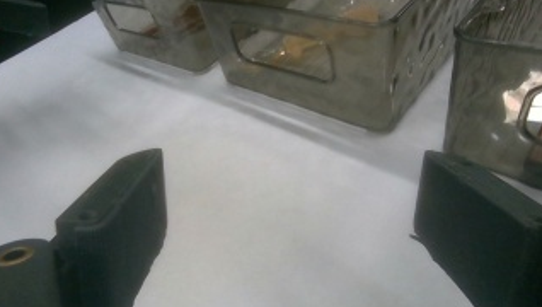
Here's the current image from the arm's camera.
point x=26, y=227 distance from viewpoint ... 24.3 centimetres
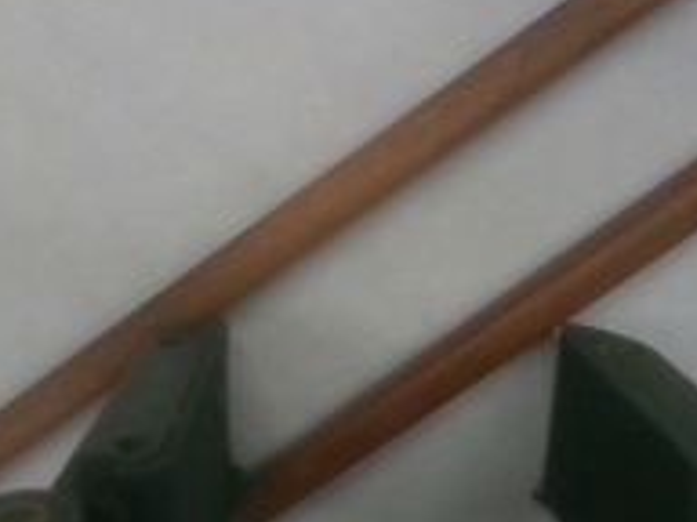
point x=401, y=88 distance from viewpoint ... 10.8 centimetres
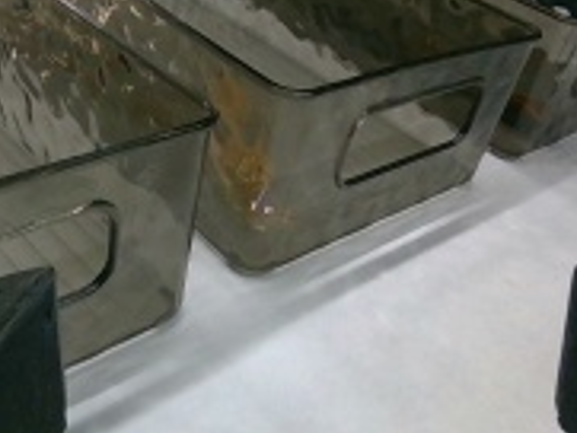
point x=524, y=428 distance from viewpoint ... 22.3 centimetres
